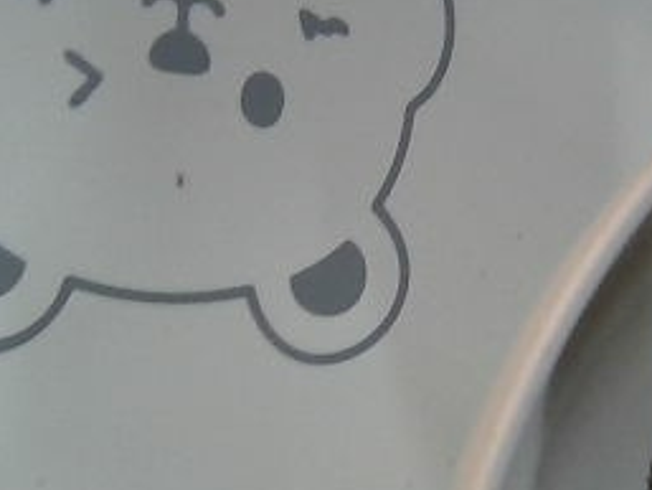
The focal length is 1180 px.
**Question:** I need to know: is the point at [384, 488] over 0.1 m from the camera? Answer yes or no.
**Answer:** Yes

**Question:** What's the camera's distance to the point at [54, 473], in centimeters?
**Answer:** I'd estimate 22.0 cm.

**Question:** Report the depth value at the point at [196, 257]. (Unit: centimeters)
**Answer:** Roughly 22.9 cm.

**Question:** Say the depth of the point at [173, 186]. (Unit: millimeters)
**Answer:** Around 227 mm.

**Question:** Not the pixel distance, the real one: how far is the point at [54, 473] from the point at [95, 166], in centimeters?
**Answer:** Best guess: 5.8 cm.

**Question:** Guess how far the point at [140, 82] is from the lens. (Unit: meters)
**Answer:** 0.225 m.

